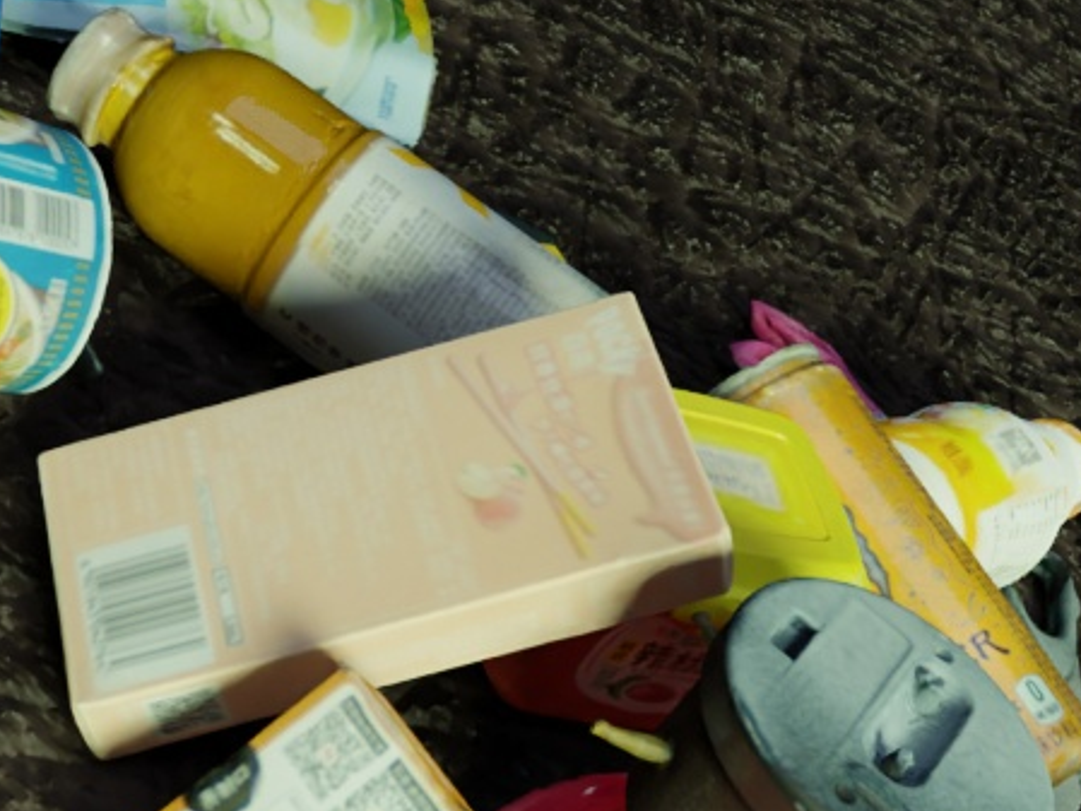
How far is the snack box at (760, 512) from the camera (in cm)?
60.1
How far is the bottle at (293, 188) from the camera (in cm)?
64.9
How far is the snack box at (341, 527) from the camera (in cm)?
53.7
